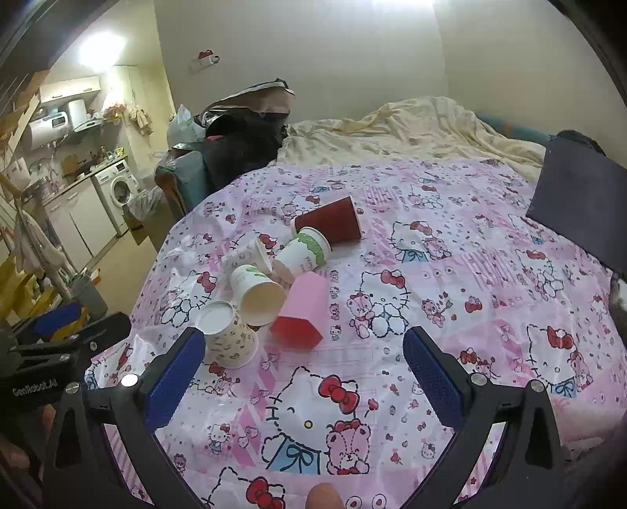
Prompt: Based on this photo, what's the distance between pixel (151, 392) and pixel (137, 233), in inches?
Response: 47 inches.

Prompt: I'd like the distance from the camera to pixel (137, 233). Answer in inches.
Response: 39 inches.

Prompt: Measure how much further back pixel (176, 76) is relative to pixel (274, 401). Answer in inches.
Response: 39 inches.

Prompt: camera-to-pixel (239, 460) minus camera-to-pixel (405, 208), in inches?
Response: -14 inches.

